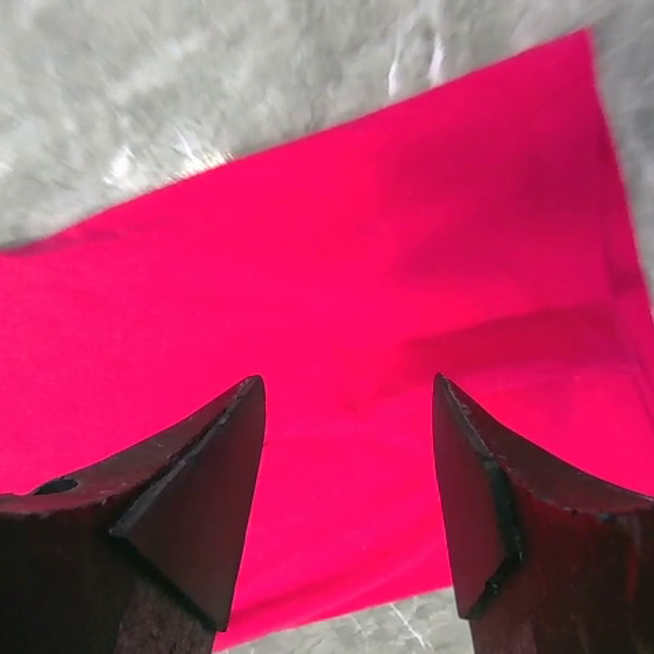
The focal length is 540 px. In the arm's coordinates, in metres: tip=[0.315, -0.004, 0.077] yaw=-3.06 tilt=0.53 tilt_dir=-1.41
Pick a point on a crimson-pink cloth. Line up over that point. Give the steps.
Crimson-pink cloth: pixel (446, 232)
Going straight down, the gripper lands at: (362, 308)
Gap right in the picture: about 0.033 m
Gap up in the picture: about 0.030 m
Picture right, in the arm's axes = (cos(yaw), sin(yaw)) = (cos(-3.06), sin(-3.06)) = (-0.997, -0.082)
Picture up, in the arm's axes = (-sin(yaw), cos(yaw)) = (0.082, -0.997)
Move = gap right * picture right + gap up * picture up = 0.033 * (-0.997, -0.082) + 0.030 * (0.082, -0.997) = (-0.030, -0.033) m
New position = tip + move = (0.315, -0.004) + (-0.030, -0.033) = (0.285, -0.037) m
Length of the move = sqrt((-0.030)^2 + (-0.033)^2) = 0.045 m
Lined up already (within 0.02 m)? 0.045 >= 0.02, so no
